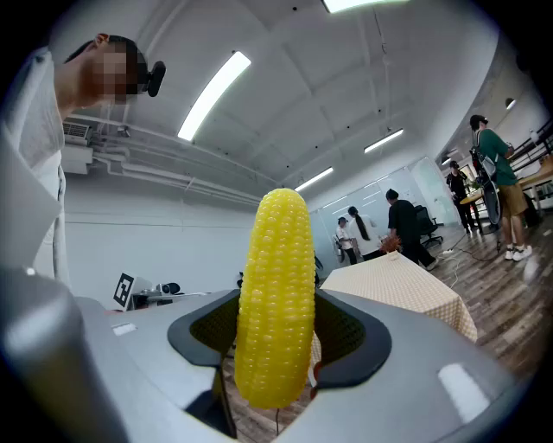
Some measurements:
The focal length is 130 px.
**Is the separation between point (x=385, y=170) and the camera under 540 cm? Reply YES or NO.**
YES.

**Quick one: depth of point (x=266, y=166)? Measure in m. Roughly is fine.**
3.71 m.

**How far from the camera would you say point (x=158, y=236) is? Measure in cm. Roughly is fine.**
166 cm.

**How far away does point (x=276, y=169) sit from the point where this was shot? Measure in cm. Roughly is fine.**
395 cm.

